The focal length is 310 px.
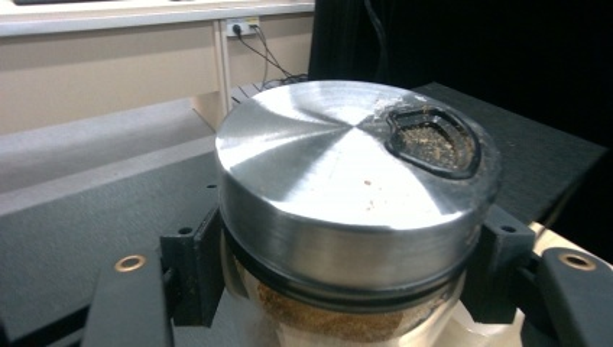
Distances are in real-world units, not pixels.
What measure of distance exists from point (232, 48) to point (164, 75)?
1.233 feet

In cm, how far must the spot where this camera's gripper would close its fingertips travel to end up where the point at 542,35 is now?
102.7

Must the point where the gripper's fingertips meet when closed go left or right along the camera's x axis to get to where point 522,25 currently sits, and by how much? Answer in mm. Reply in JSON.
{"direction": "right", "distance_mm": 593}

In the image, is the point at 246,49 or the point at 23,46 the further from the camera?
the point at 246,49

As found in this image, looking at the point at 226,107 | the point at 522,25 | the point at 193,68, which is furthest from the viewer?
the point at 226,107

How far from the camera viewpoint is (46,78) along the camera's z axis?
114.8 centimetres

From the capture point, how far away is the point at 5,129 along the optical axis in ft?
3.81

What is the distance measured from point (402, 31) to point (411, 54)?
9.3 cm

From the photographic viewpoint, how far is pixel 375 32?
1281 millimetres

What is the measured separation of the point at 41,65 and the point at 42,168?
68.2cm

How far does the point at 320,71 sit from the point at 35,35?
1063 mm

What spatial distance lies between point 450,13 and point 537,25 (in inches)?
10.61

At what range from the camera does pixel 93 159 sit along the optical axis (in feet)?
5.38

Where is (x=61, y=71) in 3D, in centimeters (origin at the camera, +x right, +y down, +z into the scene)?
(-91.6, -38.3, 116.3)

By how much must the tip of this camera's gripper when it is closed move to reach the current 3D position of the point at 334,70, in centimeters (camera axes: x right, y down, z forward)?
(11.9, -48.1, 131.9)

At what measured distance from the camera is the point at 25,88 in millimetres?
1128

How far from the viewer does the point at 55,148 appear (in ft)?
5.56

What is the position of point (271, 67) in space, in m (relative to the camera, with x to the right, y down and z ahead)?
(-0.200, -0.601, 1.768)

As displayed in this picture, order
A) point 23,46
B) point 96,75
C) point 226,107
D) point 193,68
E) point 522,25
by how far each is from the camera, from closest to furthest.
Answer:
point 522,25
point 23,46
point 96,75
point 193,68
point 226,107

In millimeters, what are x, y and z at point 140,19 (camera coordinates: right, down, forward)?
(-628, -586, 1182)

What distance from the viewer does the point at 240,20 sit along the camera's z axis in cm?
152.4

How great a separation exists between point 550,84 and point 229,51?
4.414ft

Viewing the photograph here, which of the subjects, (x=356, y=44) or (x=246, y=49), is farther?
(x=246, y=49)

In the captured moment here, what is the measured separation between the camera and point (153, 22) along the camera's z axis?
1.21 m

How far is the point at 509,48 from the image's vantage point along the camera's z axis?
35.80 inches

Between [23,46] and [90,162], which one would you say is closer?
[23,46]
